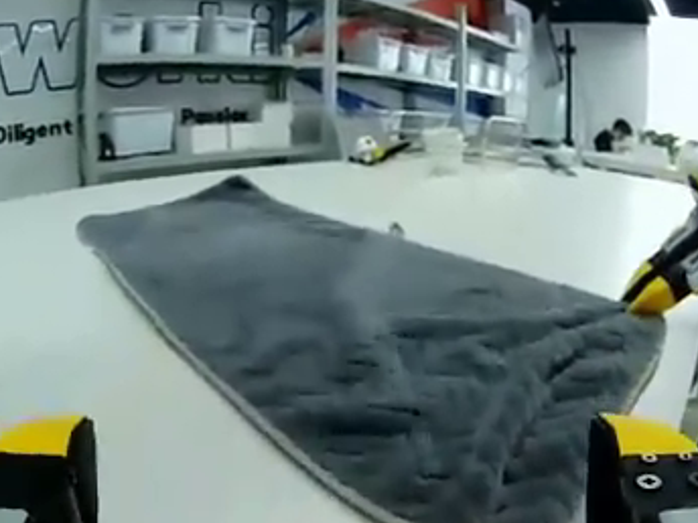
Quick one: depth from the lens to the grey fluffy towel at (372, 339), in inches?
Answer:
Around 11.6 inches.
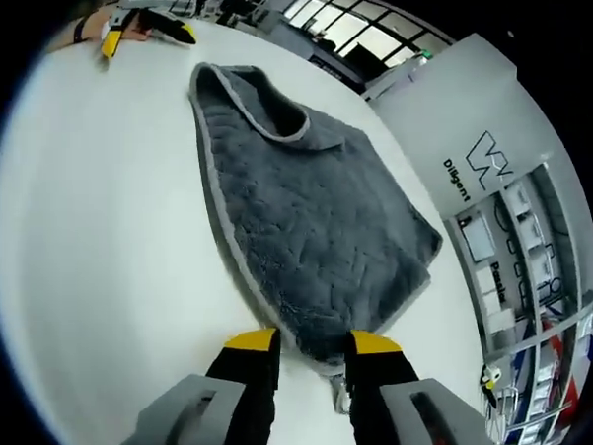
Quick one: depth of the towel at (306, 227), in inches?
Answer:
Around 6.1 inches.
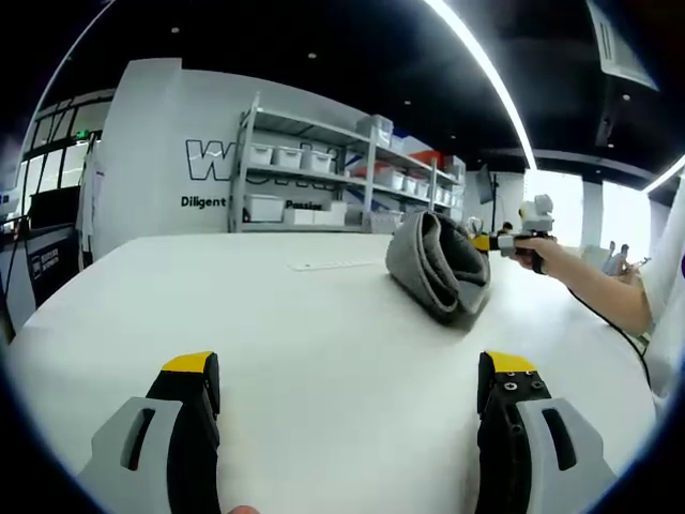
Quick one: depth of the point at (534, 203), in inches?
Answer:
Around 12.0 inches.
